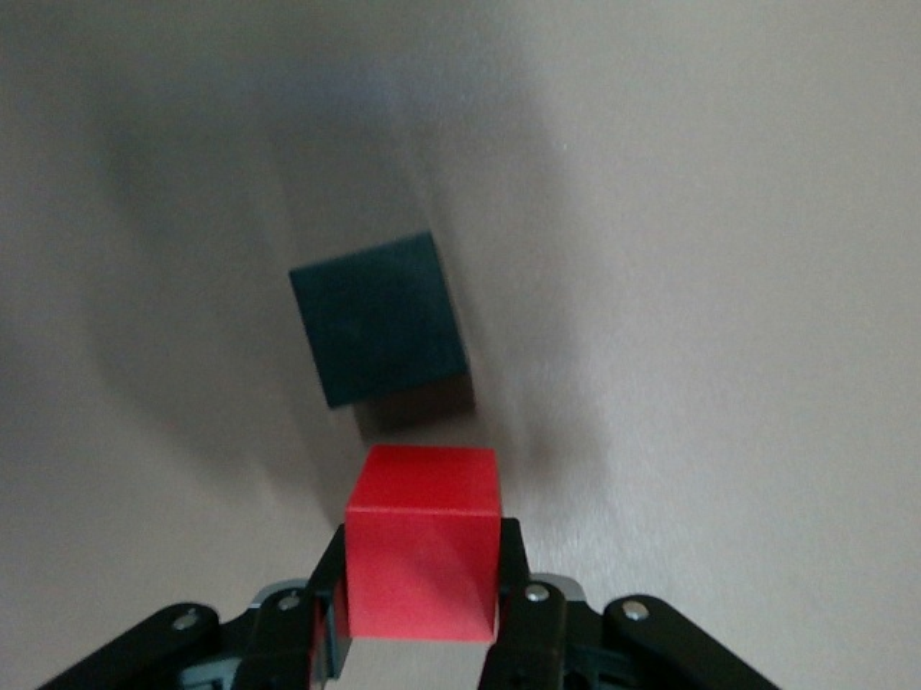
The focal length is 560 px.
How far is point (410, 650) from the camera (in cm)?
17.0
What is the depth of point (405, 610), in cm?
12.1
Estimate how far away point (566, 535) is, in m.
0.167
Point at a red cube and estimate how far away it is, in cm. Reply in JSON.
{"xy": [422, 545], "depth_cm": 11.9}
